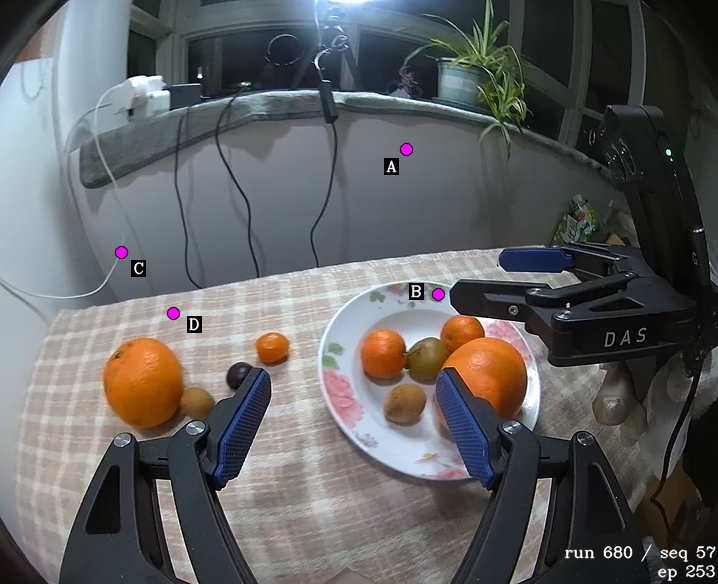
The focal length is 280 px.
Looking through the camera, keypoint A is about 42.0 centimeters away.
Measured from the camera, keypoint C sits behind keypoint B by 10.9 centimeters.
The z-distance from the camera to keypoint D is 24.6 centimeters.
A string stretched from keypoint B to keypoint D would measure 27.0 centimeters.
